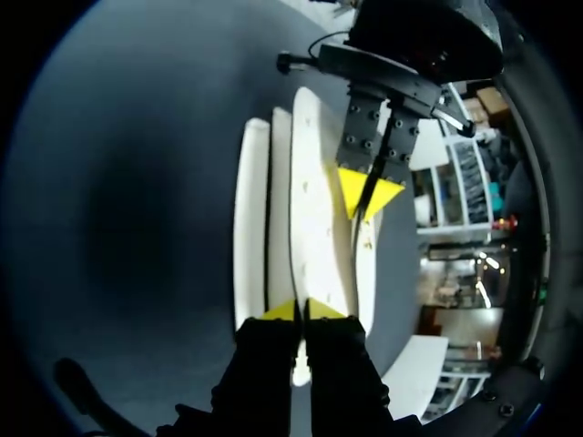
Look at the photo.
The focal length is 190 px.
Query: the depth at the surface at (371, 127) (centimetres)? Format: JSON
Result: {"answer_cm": 11.5}
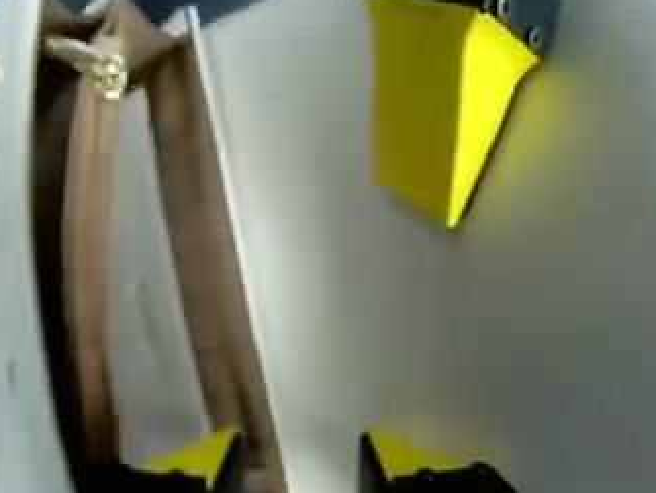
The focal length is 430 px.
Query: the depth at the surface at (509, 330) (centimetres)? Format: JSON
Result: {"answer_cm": 7.5}
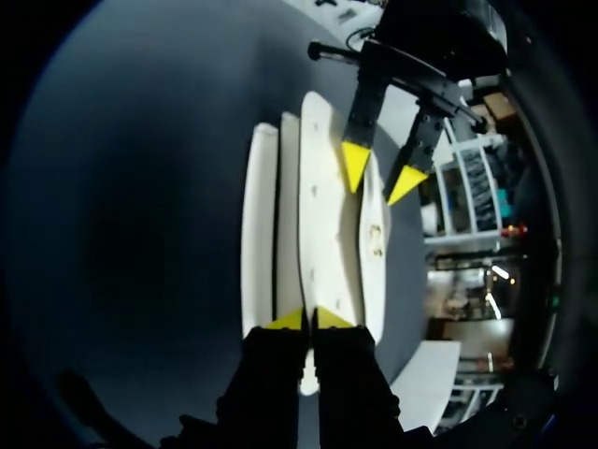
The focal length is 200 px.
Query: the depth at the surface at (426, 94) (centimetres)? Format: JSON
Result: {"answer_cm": 10.2}
